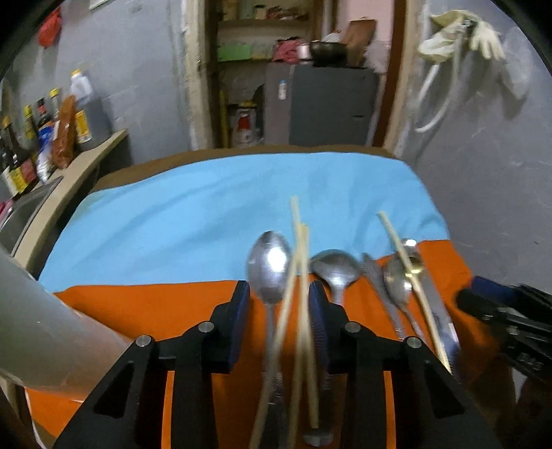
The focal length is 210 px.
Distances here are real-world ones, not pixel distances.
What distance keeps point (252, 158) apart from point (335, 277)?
0.162 m

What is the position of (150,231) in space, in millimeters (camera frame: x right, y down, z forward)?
(-115, -2, 167)

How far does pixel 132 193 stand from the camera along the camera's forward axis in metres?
0.194

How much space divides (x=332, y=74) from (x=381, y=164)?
82.3 centimetres

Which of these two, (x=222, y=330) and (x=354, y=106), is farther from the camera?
(x=354, y=106)

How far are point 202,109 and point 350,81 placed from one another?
0.752m

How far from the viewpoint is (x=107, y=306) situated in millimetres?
119

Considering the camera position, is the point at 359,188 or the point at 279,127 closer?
the point at 359,188

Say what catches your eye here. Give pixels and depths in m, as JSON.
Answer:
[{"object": "orange cloth", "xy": [155, 311], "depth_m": 0.129}, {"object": "spoon", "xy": [271, 266], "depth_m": 0.154}]

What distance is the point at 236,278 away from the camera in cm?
15.7

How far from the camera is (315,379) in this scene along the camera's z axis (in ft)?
0.347

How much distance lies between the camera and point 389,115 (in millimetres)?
657

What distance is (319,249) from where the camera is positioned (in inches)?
7.01

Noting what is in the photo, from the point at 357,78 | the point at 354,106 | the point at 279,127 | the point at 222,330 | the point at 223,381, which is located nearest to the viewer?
the point at 222,330

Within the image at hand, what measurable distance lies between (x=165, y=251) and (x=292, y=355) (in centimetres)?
12.8

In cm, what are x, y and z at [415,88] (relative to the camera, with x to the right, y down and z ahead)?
(50.0, -52.1, 50.4)

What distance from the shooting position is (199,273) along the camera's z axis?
15.5 cm

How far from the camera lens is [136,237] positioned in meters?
0.162
